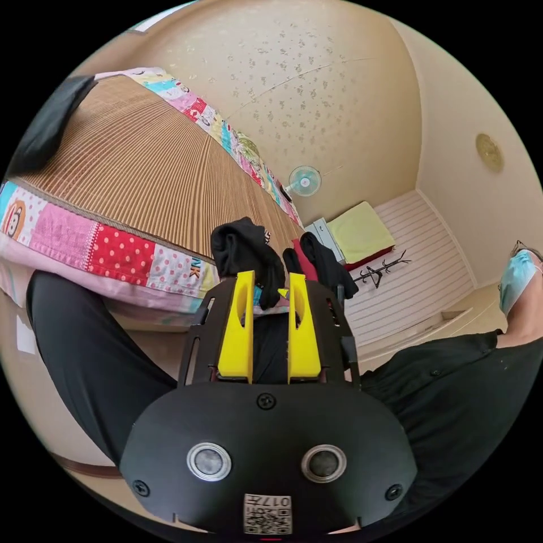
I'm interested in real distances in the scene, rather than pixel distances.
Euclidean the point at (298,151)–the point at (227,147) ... 4.5 ft
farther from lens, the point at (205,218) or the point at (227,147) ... The point at (227,147)
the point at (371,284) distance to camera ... 9.6 ft
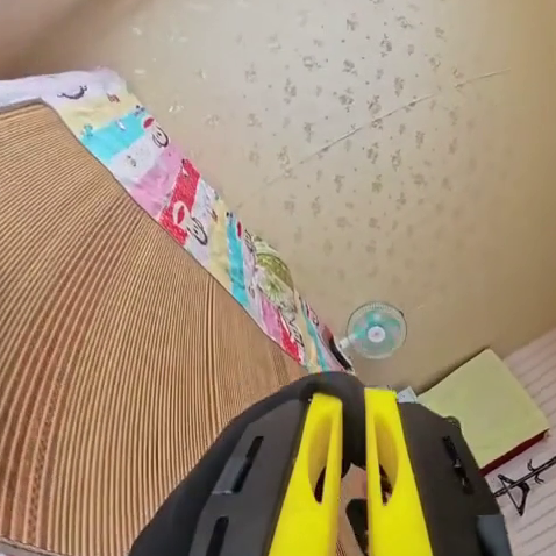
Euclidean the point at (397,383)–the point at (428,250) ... 4.9 ft
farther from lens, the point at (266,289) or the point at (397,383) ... The point at (397,383)
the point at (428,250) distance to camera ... 8.5 ft
